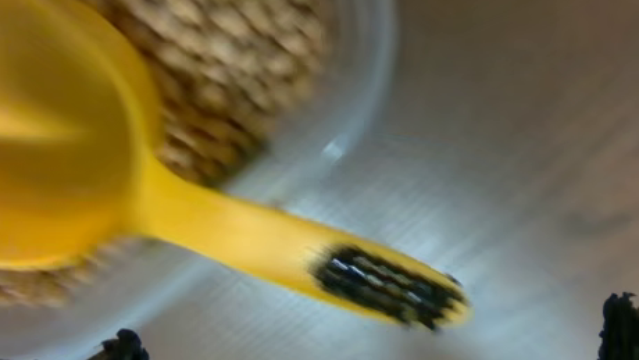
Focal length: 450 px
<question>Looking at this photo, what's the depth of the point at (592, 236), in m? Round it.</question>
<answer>0.24m.</answer>
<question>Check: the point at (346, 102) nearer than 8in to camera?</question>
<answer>Yes</answer>
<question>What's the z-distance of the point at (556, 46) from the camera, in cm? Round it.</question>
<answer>19cm or so.</answer>
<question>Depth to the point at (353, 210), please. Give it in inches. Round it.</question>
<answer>Its depth is about 8in.</answer>
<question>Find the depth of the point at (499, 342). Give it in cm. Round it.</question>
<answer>26cm from the camera.</answer>
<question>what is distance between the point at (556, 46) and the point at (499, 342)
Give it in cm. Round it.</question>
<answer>I get 17cm.</answer>
